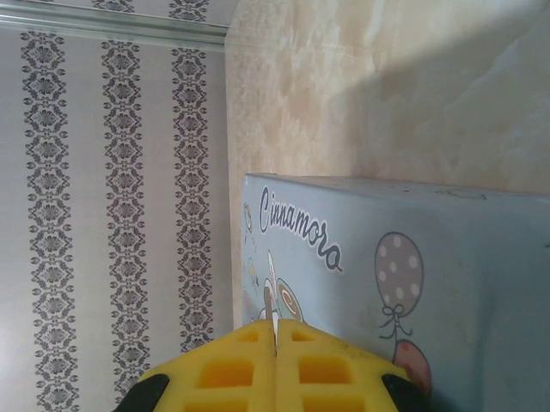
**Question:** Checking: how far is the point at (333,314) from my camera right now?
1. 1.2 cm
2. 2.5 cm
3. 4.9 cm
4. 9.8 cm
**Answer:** 4

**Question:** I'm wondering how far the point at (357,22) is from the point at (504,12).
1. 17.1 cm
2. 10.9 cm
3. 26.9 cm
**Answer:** 2

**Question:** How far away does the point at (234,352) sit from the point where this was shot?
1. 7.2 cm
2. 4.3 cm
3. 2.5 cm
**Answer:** 1

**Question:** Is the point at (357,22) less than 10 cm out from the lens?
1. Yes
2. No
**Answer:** 2

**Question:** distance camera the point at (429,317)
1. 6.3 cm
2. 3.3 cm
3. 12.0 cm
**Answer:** 1

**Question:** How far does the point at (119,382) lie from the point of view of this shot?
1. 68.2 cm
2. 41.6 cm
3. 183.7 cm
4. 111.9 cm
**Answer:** 1

